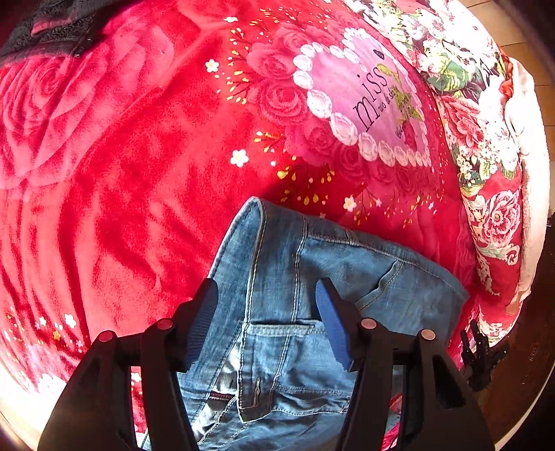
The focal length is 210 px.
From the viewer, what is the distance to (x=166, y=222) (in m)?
0.130

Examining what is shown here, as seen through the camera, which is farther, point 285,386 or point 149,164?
point 285,386

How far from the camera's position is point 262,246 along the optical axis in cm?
13.9

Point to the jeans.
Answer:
[288,305]

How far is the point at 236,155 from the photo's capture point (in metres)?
0.142

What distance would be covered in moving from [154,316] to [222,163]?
120 mm

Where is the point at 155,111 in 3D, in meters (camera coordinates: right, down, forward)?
(-0.081, -0.083, 0.120)

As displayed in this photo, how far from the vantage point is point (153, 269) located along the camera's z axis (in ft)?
0.422

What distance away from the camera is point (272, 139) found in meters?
0.150

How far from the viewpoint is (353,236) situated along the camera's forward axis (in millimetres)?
163

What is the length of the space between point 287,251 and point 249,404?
15.2 cm

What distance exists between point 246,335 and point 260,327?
1.3 cm

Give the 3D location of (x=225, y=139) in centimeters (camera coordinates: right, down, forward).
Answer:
(-3.0, -6.2, 13.9)

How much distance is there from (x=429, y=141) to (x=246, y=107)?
283mm

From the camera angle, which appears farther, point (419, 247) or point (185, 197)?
point (419, 247)

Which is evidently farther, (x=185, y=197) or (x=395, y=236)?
(x=395, y=236)

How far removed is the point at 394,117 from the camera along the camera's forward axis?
201 mm

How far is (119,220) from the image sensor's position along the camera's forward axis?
11.8 centimetres

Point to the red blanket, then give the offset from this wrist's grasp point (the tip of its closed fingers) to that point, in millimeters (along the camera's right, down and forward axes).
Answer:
(121, 173), offset (-100, -71, -14)
